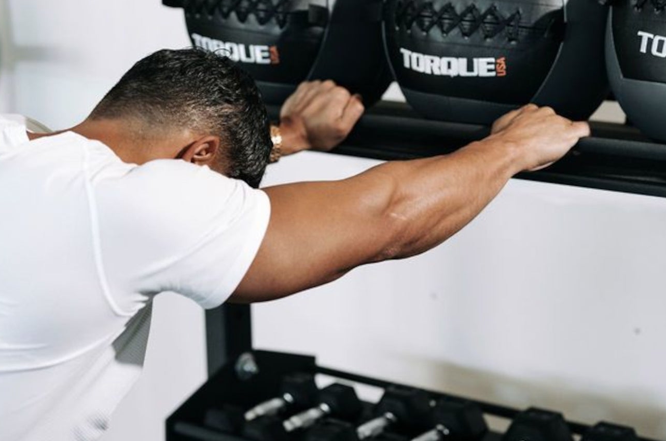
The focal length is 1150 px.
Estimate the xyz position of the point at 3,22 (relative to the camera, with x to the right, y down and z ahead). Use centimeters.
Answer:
(-86, -51, 294)

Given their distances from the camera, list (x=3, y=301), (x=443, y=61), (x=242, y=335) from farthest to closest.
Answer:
(x=242, y=335), (x=443, y=61), (x=3, y=301)

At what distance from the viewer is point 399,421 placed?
6.47 feet

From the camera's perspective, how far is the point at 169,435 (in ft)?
6.41

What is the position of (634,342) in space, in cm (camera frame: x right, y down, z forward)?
(54, 22, 208)

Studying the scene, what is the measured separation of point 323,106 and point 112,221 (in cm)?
52

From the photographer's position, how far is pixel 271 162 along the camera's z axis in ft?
5.21

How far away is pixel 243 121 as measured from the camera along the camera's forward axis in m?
1.42

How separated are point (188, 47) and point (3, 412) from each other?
4.33 feet

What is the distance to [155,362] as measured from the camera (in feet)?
9.23

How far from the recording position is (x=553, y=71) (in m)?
1.51

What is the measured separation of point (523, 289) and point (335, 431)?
55cm

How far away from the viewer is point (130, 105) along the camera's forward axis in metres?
1.41

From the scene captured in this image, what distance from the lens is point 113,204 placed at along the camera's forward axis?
124 cm

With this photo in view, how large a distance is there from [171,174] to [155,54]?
0.26 metres

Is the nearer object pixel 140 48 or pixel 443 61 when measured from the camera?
pixel 443 61

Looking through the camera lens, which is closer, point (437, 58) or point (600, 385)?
point (437, 58)

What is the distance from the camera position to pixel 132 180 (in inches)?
49.1

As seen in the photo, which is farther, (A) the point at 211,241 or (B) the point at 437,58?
(B) the point at 437,58

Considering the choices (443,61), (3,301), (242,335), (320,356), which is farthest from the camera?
(320,356)

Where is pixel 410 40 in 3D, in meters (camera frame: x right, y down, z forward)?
(0.11, -0.24, 1.55)

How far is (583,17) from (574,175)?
206mm

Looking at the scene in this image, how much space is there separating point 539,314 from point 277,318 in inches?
25.6
